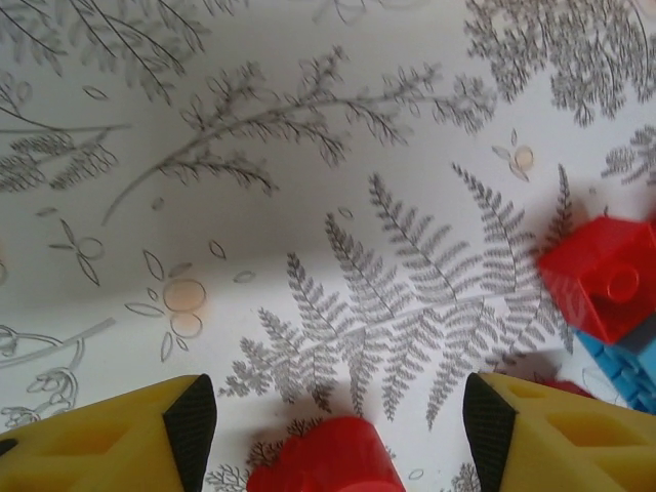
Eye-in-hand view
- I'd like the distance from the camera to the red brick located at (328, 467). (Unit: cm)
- 12.8 centimeters.
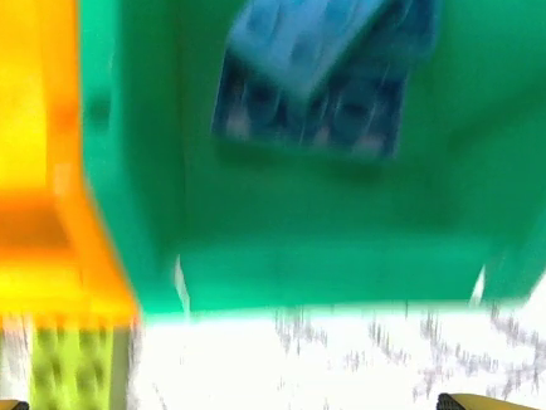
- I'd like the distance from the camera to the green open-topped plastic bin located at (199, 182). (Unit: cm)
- 19.1 centimeters.
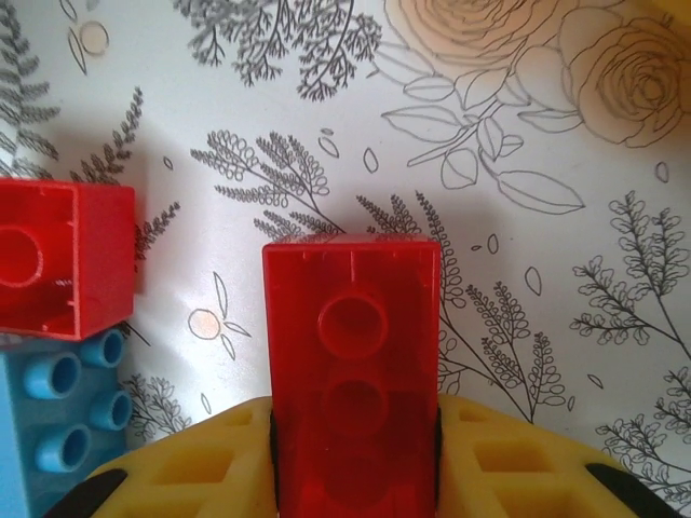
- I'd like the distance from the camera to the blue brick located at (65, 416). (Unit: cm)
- 9.1 centimeters.
